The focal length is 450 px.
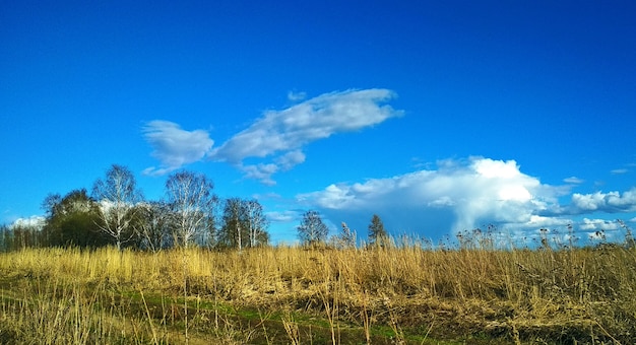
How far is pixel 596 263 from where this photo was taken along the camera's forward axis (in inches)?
342

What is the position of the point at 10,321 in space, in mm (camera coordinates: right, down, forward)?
(-4607, 2231, 6820)

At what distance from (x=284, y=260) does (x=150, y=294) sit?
4296 millimetres

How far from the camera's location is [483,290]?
10016 millimetres

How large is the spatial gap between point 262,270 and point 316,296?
460cm

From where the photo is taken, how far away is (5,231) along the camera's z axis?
43.4 metres

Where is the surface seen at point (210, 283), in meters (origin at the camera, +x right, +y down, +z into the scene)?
(-3.13, 3.25, 13.30)

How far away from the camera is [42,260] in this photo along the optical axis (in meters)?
19.7

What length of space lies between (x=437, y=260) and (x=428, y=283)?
3.46 ft

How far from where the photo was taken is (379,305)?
30.3 feet

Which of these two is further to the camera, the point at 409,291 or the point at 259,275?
the point at 259,275

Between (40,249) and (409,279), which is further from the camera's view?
(40,249)

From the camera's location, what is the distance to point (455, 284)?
33.7 feet

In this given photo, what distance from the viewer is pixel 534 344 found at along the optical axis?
20.7ft

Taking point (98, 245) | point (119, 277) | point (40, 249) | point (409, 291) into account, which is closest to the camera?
point (409, 291)

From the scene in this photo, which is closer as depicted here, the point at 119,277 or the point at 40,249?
the point at 119,277

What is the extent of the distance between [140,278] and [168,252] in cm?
129

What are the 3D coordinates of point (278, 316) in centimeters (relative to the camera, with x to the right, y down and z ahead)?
(-81, 298, 944)

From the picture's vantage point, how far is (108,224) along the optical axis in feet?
124

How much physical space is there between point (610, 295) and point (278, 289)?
7.36 m

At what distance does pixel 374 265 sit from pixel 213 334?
6.02 metres

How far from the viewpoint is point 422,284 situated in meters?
10.8

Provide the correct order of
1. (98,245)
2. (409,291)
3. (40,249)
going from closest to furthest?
(409,291), (40,249), (98,245)
